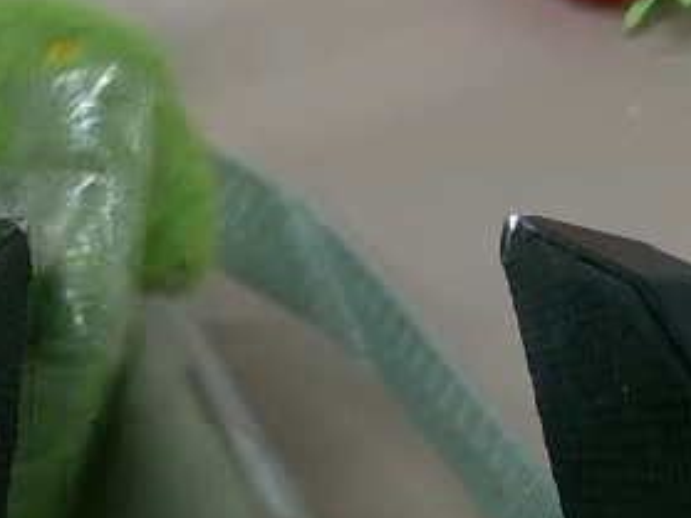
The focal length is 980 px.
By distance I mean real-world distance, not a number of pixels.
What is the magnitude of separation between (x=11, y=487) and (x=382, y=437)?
0.186 metres

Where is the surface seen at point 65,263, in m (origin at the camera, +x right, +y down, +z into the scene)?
(-0.031, 0.001, 0.105)

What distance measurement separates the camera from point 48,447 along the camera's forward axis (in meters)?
0.100

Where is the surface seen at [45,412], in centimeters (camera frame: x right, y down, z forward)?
(-3.1, 1.6, 10.0)

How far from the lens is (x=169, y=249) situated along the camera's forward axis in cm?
12.3

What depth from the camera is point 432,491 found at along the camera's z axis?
0.266 metres

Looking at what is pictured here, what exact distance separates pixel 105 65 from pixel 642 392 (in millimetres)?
66

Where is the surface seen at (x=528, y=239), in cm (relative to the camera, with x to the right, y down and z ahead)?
(1.8, -0.2, 10.5)

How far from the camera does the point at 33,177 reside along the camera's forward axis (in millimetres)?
107

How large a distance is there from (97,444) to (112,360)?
0.033ft

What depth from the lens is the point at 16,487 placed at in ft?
0.323

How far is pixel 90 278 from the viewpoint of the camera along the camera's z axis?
10.5 cm

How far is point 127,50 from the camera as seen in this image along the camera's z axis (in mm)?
112

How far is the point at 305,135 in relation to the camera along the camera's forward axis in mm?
350

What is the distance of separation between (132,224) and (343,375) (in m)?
0.183

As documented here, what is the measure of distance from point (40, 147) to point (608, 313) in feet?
0.203

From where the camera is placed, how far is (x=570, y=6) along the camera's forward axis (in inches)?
15.98
